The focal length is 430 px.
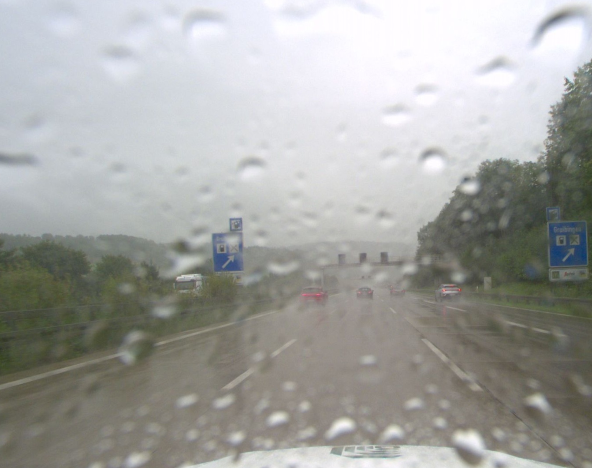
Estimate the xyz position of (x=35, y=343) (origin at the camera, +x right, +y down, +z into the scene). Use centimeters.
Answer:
(-553, 240, 1003)

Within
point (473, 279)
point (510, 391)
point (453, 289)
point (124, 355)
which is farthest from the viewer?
point (473, 279)

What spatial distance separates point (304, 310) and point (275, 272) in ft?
10.2

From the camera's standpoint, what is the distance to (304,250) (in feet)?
93.4

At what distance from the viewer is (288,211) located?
28.5 metres

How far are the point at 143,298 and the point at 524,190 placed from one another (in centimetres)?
2250

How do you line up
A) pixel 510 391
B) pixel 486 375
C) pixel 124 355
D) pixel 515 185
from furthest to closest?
1. pixel 515 185
2. pixel 124 355
3. pixel 486 375
4. pixel 510 391

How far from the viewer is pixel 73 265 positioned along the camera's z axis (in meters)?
48.6

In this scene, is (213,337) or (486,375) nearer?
(486,375)

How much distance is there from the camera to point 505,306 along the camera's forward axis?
25502 mm

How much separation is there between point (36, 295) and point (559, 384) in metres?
13.4

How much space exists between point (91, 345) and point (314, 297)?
19.4 meters

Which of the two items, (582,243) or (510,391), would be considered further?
(582,243)

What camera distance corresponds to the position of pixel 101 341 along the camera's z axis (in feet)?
40.0

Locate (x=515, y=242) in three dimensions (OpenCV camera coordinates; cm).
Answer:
(1417, 48, 2575)

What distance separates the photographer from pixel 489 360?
7965mm

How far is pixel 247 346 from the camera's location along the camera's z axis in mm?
27534

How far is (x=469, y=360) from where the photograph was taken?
7982 mm

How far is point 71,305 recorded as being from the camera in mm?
14136

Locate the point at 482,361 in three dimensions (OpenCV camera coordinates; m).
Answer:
(3.75, 2.51, 7.87)

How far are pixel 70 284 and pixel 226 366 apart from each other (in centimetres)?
1537

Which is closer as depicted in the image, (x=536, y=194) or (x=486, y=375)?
(x=486, y=375)

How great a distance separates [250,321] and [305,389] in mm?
21967
